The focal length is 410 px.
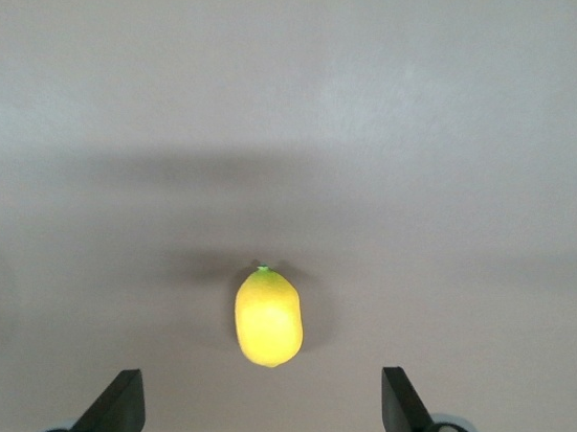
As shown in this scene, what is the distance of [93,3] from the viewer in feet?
1.171

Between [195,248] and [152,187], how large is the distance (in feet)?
0.232

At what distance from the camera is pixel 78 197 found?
391 millimetres

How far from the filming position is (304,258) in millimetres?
393

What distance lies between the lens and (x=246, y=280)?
36.7 centimetres

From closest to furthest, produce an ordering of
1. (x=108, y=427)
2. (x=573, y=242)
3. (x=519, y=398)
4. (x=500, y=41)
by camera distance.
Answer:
(x=108, y=427)
(x=500, y=41)
(x=573, y=242)
(x=519, y=398)

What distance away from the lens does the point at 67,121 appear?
0.377m

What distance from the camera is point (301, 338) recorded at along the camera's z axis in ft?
1.180

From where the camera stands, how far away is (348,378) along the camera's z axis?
41.6 centimetres

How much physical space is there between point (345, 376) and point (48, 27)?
434 millimetres

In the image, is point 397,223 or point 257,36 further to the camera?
point 397,223

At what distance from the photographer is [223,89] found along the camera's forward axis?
14.41 inches

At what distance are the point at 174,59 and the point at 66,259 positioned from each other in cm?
22.4

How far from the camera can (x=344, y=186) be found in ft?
1.241

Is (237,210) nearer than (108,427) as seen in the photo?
No

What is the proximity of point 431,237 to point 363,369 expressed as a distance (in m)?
0.153

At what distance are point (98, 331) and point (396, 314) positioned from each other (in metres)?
0.306

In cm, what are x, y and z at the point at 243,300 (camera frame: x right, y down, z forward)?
(-3.9, 7.3, 34.9)

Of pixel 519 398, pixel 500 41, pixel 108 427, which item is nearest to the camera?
pixel 108 427

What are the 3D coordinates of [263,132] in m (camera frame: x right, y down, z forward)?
(-0.023, -0.076, 0.372)

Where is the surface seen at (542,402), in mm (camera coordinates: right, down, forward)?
(265, 194, 411)

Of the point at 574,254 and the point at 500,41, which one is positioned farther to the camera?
the point at 574,254

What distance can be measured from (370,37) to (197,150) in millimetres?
183
